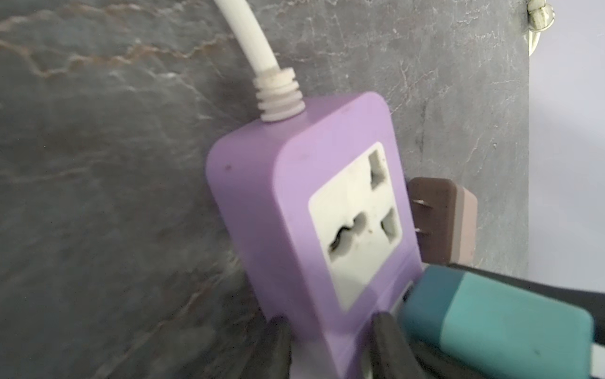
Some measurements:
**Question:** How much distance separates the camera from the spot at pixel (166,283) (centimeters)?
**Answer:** Its depth is about 8.7cm.

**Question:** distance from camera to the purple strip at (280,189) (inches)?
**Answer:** Roughly 2.8in.

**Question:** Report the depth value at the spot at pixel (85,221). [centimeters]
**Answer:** Maybe 7.3cm.

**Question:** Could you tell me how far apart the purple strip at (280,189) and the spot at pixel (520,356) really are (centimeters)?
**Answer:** It comes to 7.1cm.

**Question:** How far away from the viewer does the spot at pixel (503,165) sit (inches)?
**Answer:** 12.8in.

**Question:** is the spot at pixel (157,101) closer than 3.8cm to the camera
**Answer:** No.

